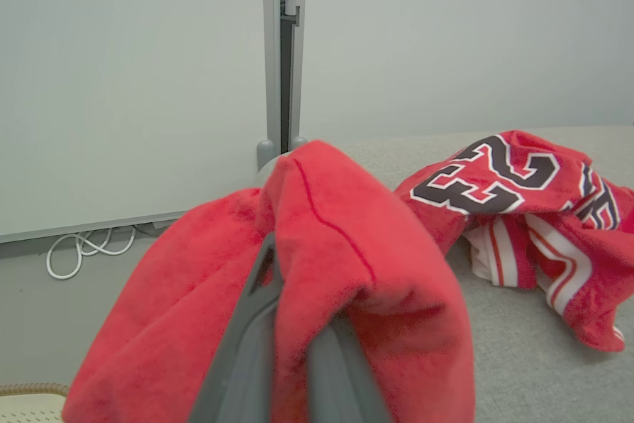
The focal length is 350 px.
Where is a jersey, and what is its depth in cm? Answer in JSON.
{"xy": [562, 231], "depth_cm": 22.0}
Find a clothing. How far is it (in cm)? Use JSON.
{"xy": [363, 267], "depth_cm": 6.6}
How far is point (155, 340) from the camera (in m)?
0.09
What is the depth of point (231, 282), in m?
0.10
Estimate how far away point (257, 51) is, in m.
0.66
